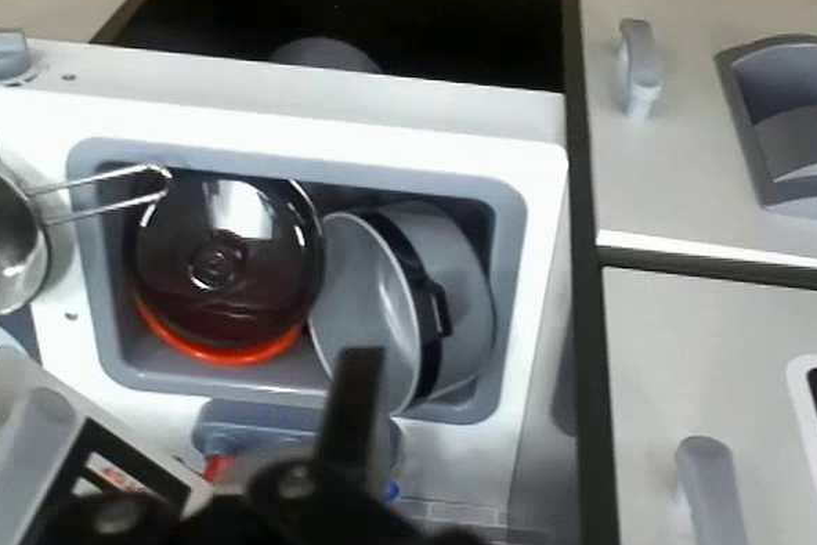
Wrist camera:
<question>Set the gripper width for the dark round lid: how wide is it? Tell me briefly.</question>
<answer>4.5 inches wide.</answer>
